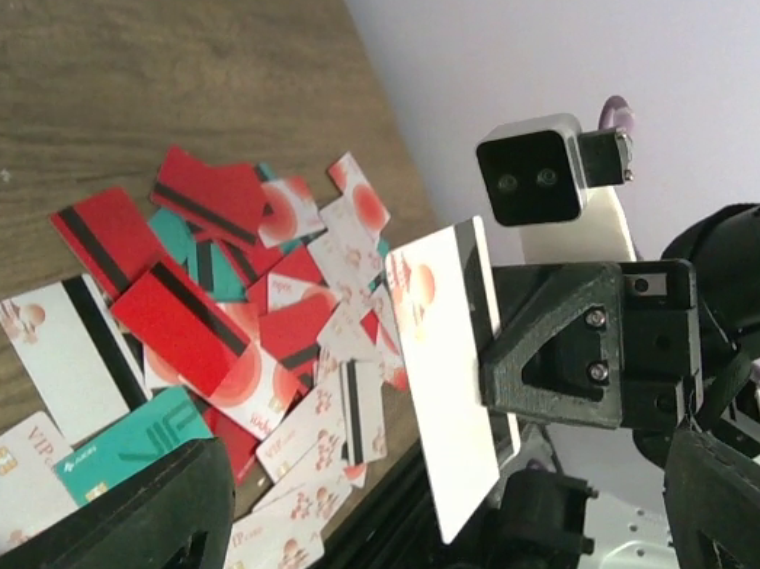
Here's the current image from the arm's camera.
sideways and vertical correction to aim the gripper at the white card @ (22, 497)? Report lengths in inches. Left 8.3 inches; down 6.0 inches
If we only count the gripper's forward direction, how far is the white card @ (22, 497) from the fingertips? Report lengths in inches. 5.2 inches
